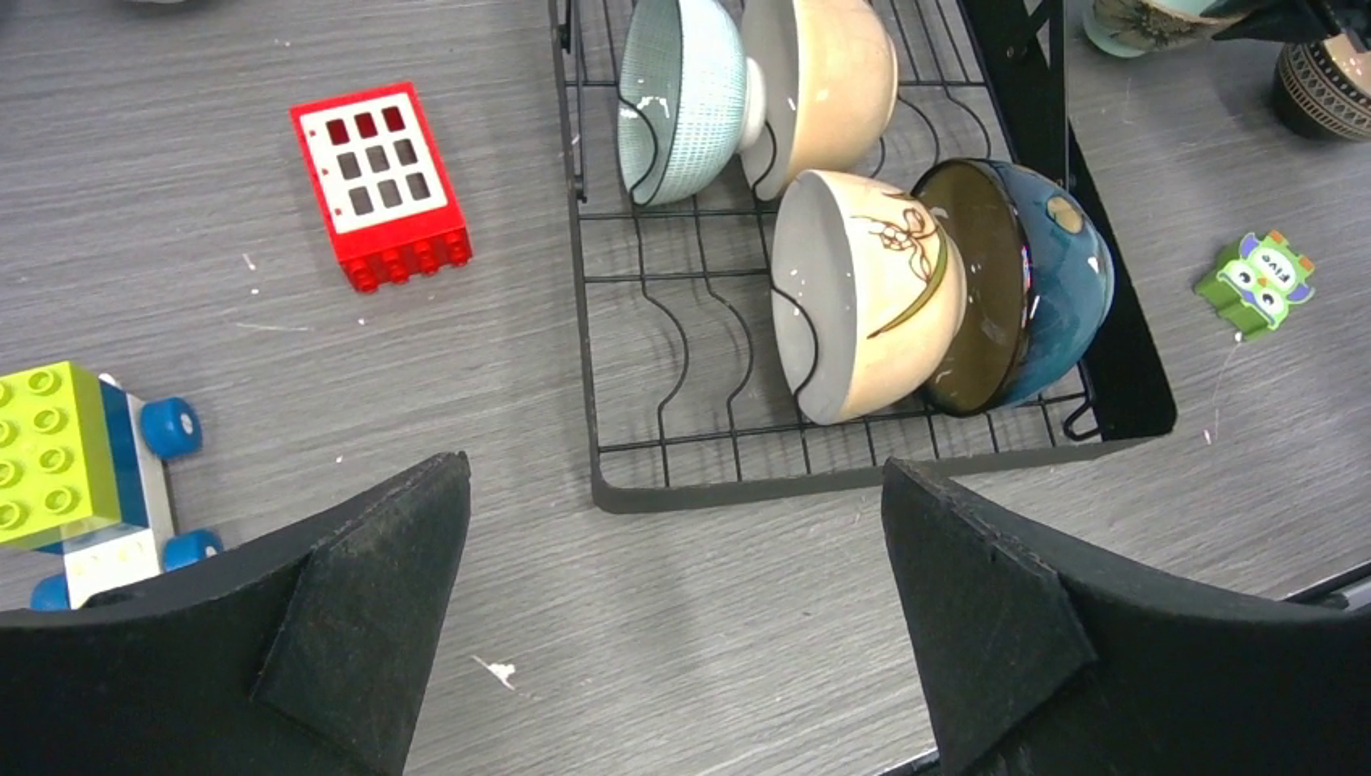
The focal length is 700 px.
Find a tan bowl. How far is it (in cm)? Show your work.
Position in the image: (815, 41)
Endpoints: (765, 100), (894, 100)
Apparent size = 894 - 765 = 129 px
Real size ~ 6.4 cm
Depth = focal length * real size / apparent size = 700 * 6.4 / 129 = 34.7 cm
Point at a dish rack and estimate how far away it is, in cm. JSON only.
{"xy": [707, 440], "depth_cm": 36.6}
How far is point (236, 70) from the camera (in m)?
0.394
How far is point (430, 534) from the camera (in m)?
0.128
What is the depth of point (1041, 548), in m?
0.094
